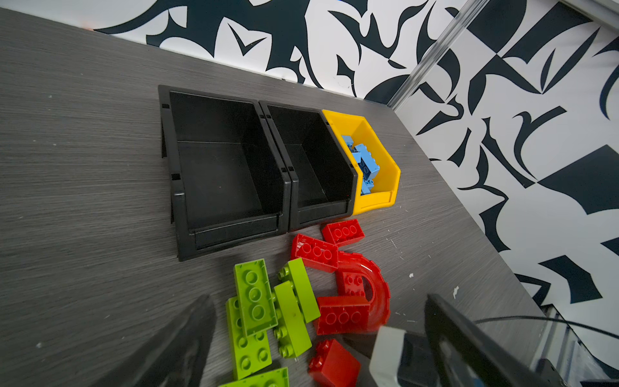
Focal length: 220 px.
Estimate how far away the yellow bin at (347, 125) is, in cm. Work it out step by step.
Actual span ≈ 19.1 cm
Edge pixels: (354, 115), (381, 207)
Apparent span = √((381 − 354)² + (207 − 115)²) = 96 px
Depth = focal length × actual span ÷ apparent span = 220 × 19.1 ÷ 96 = 43.8 cm
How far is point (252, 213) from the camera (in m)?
0.304
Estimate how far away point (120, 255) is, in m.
0.216
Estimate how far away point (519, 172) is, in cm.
59.7
